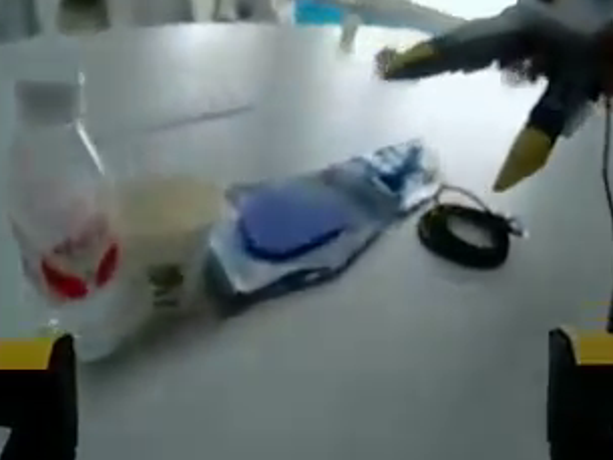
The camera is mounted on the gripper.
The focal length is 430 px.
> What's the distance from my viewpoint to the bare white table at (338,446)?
24.0 cm
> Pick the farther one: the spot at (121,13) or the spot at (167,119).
the spot at (121,13)
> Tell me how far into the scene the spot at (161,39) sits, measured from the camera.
91.4 cm
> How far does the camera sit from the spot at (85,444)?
20.0 cm
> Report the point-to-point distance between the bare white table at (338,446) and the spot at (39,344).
20.0 cm
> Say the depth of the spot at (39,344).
9.2 cm
